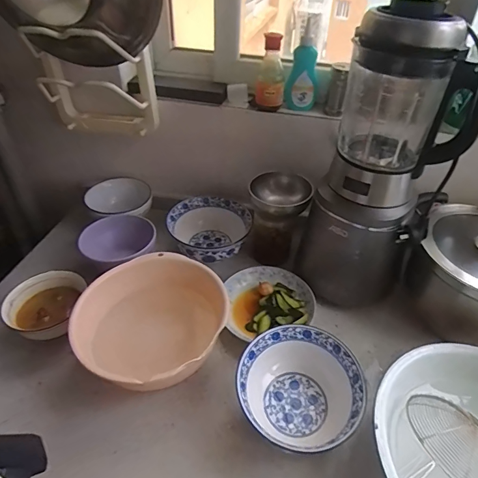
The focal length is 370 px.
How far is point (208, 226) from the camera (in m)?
0.73
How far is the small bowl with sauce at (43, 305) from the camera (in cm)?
60.7
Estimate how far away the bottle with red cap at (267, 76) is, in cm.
69.5
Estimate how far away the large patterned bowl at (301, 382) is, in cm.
52.0
